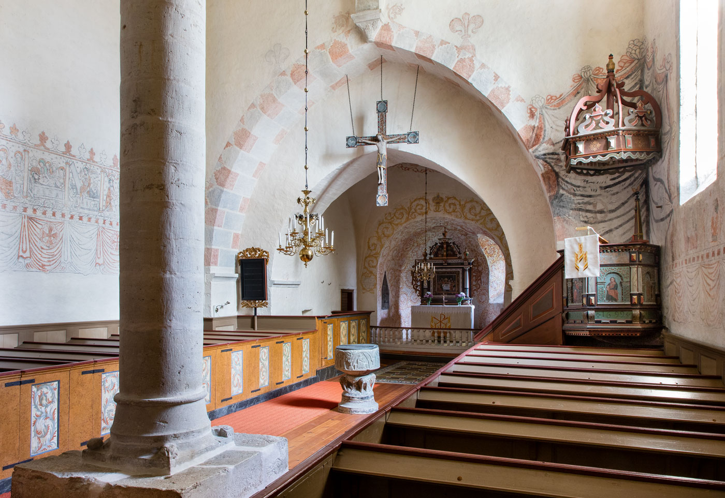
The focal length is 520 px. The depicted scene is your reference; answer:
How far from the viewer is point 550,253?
340 inches

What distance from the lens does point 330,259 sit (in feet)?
42.7

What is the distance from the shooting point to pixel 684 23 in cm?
561

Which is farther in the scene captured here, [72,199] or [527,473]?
[72,199]

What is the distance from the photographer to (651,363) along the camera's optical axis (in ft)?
16.9

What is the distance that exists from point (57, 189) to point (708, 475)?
26.3 feet

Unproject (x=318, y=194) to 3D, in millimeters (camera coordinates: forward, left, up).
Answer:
(10914, 914, 1141)

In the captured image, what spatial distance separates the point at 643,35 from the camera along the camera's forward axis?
738 centimetres

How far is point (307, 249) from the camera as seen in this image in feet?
27.6

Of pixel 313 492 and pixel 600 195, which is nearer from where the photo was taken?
pixel 313 492

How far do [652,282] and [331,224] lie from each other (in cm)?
813

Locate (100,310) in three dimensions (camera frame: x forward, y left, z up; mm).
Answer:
(8109, 4062, -952)

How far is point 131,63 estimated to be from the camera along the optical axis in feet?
8.89

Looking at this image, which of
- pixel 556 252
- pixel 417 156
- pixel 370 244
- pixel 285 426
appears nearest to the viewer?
pixel 285 426

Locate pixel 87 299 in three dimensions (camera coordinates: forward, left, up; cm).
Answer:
(789, 415, -77)

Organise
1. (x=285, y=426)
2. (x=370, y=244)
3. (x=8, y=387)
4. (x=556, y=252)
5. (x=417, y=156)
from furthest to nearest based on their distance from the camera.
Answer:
(x=370, y=244) → (x=417, y=156) → (x=556, y=252) → (x=285, y=426) → (x=8, y=387)

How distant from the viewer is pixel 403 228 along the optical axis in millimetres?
14539

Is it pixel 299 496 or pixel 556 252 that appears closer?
pixel 299 496

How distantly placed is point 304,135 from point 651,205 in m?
6.42

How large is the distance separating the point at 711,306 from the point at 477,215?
9522 millimetres

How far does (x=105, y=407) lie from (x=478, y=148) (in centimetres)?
706

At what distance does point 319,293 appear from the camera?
12469 millimetres

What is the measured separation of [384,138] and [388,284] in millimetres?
7090
